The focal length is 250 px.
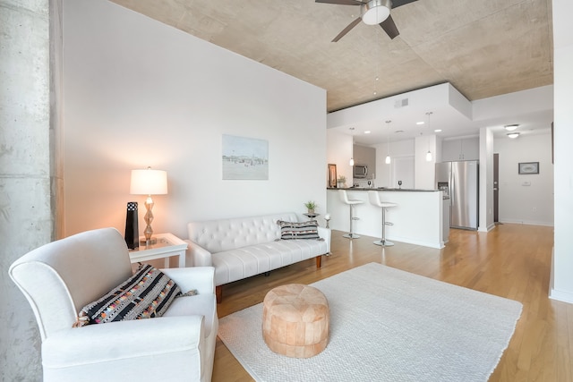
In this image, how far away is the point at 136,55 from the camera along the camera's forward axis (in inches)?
110

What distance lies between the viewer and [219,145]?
3439 mm

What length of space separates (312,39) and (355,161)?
17.1 ft

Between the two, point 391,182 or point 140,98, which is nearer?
point 140,98

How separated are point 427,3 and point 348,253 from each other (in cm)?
353

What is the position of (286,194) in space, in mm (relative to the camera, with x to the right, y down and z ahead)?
(8, 62, 4277)

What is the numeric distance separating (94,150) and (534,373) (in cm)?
402

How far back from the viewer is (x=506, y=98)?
522cm

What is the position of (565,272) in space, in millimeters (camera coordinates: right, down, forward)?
(2900, 847, 2588)

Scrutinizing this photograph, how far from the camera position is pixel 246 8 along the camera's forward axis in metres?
2.72

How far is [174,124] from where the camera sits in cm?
305

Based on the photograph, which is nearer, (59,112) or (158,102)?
(59,112)

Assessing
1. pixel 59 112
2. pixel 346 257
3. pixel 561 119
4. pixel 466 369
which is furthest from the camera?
pixel 346 257

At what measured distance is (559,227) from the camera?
2613mm

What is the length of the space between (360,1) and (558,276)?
137 inches

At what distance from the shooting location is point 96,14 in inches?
100

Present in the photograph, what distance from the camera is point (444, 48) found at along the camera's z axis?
350 cm

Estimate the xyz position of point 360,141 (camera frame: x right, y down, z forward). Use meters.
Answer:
(2.45, -1.63, 8.25)

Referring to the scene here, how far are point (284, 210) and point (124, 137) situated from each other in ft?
8.19

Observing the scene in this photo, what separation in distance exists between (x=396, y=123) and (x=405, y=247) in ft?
9.60

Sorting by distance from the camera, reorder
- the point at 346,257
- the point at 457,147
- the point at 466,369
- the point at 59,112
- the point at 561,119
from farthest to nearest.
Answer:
the point at 457,147 > the point at 346,257 > the point at 561,119 > the point at 59,112 > the point at 466,369

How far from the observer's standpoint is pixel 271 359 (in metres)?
1.72
